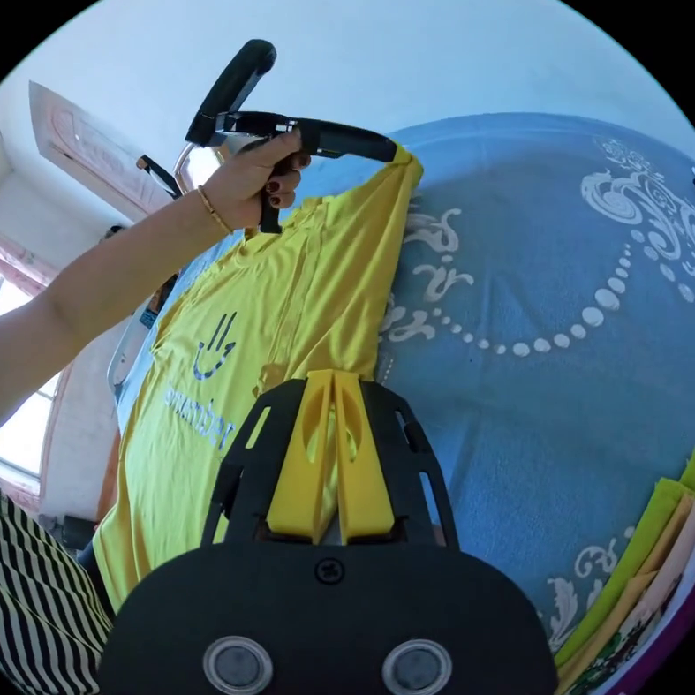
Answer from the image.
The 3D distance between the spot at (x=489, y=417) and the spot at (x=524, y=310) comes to 10cm.
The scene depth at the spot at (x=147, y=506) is 36cm.
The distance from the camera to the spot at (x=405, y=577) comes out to 4cm.
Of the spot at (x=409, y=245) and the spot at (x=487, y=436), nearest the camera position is the spot at (x=487, y=436).
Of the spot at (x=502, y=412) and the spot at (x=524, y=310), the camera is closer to the spot at (x=502, y=412).
